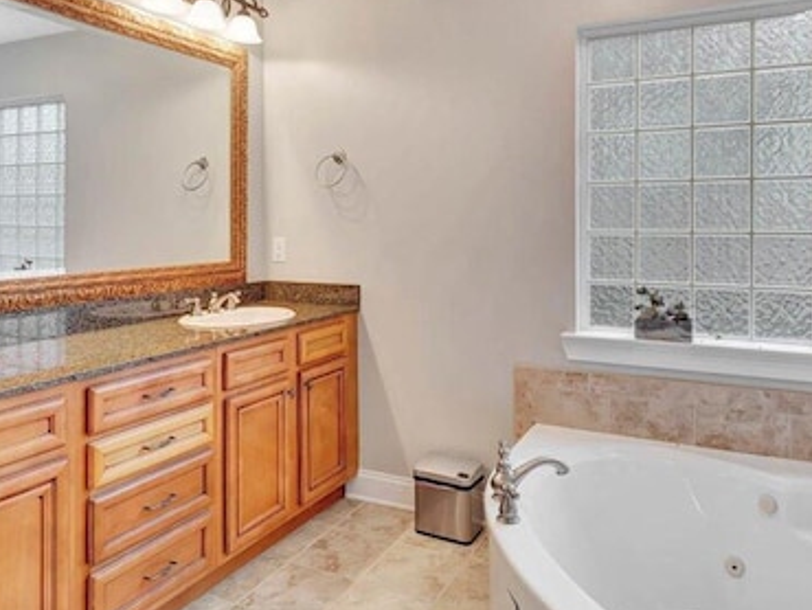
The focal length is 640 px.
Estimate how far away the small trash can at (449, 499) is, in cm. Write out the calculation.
Edge pixels: (449, 454), (449, 542)
True size ≈ 35.9 cm
Apparent size = 542 - 454 = 88 px
Depth = focal length × true size / apparent size = 640 × 35.9 / 88 = 261.1 cm
